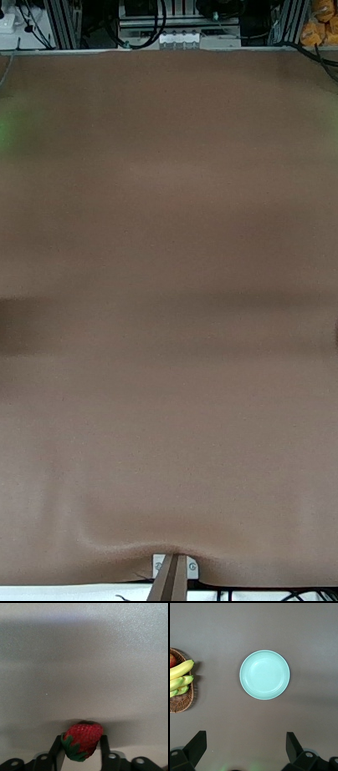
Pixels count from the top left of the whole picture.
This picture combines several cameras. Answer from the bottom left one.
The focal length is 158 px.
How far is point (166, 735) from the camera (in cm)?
15.9
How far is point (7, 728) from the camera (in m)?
0.152
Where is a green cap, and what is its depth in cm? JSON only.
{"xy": [73, 751], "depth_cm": 13.6}
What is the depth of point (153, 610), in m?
0.120
